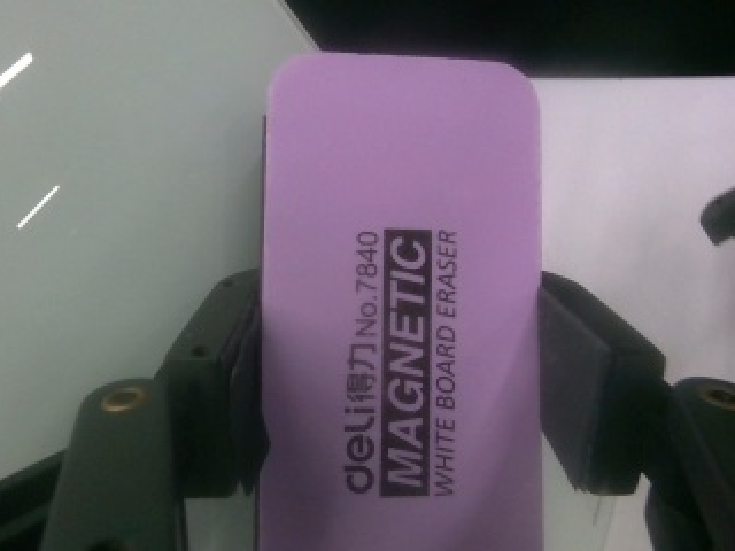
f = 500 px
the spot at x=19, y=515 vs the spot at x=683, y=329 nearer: The spot at x=19, y=515
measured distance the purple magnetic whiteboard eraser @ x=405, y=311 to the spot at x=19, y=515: 0.058 metres
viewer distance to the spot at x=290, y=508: 0.079 metres
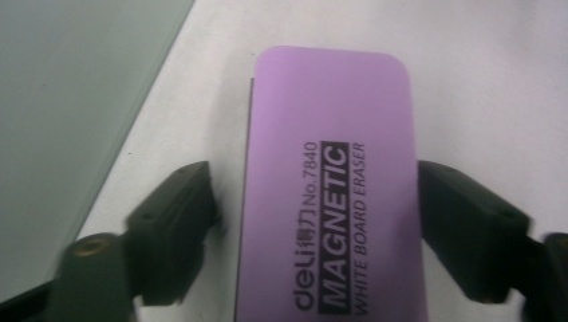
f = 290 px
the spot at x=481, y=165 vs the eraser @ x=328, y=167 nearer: The eraser @ x=328, y=167
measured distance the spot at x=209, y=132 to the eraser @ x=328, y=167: 0.053 metres
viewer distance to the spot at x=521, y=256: 0.062 metres
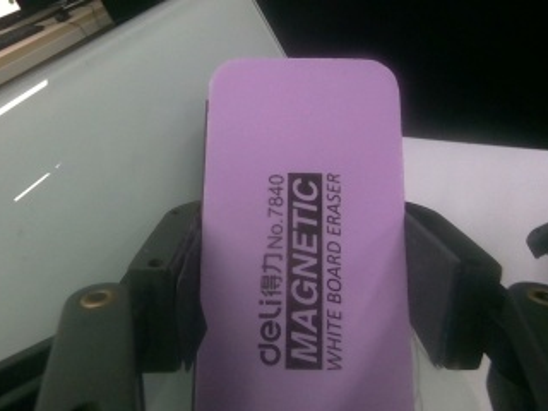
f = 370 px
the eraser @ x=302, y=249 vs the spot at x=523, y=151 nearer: The eraser @ x=302, y=249
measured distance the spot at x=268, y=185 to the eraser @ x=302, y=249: 0.016 metres
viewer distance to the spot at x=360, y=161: 0.083 metres
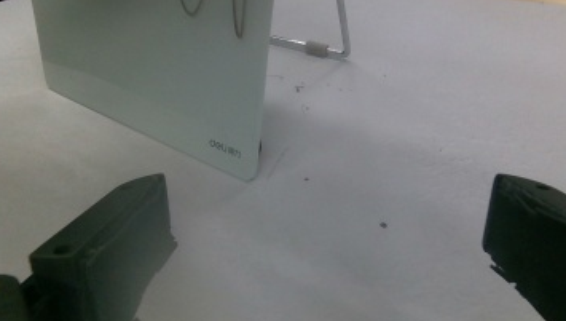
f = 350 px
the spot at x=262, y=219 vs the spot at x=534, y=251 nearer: The spot at x=534, y=251
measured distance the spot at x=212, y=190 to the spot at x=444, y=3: 0.296 metres
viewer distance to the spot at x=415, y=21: 0.310 metres
